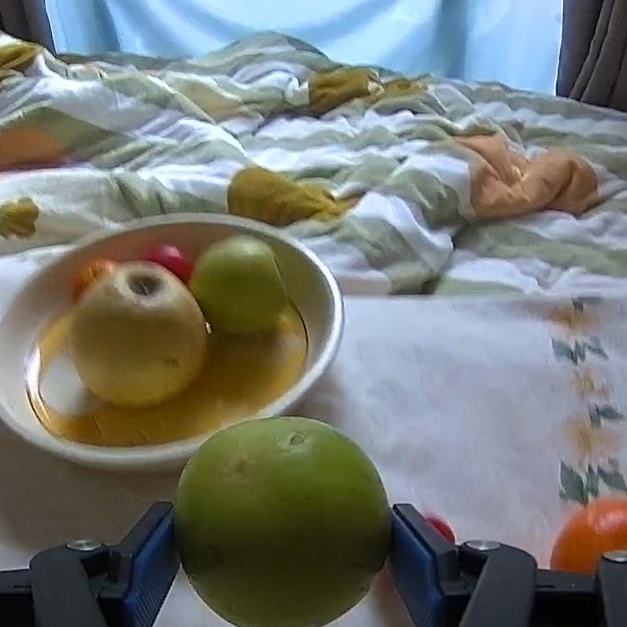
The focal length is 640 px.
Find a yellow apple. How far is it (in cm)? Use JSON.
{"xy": [139, 337], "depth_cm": 28.8}
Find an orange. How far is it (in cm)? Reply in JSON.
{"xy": [618, 532], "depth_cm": 21.3}
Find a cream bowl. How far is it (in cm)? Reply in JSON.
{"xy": [15, 388], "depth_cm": 31.7}
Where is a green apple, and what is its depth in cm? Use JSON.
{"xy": [283, 524], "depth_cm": 11.4}
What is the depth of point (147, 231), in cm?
39.9
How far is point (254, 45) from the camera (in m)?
1.21
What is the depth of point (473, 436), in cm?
30.1
